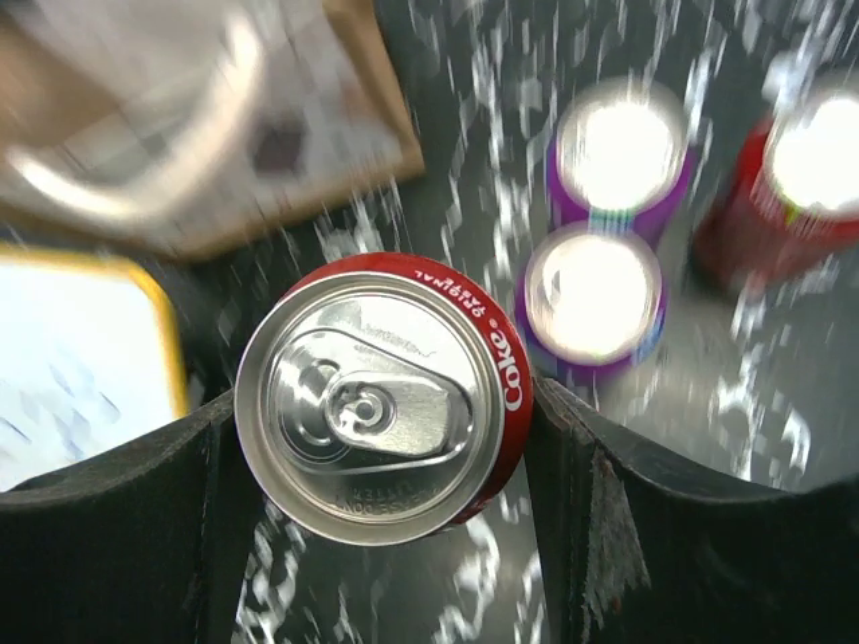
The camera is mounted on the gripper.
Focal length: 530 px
**Question:** Is the bag farther from the camera than the Coke can @ column 383, row 383, or is it the other way around? Answer in a sentence.
**Answer:** Of the bag and the Coke can @ column 383, row 383, the camera is farther from the bag.

**Question:** Need depth of the purple can @ column 592, row 298 from the camera. Report lengths in cm. A rough figure will do. Answer in a sentence.
**Answer:** The purple can @ column 592, row 298 has a depth from the camera of 22 centimetres.

**Question:** Am I right that the Coke can @ column 383, row 383 is wider than 3.1 centimetres?
**Answer:** Yes

